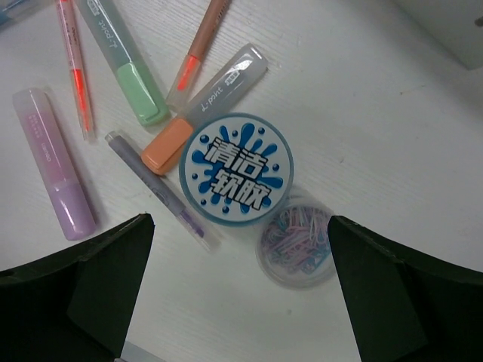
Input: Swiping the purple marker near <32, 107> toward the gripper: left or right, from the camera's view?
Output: right
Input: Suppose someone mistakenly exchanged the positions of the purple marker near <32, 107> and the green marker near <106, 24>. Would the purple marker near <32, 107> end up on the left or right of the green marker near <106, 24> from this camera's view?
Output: right
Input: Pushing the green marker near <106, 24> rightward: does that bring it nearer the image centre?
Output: yes
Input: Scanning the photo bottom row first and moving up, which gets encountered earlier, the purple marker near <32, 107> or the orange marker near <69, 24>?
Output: the purple marker
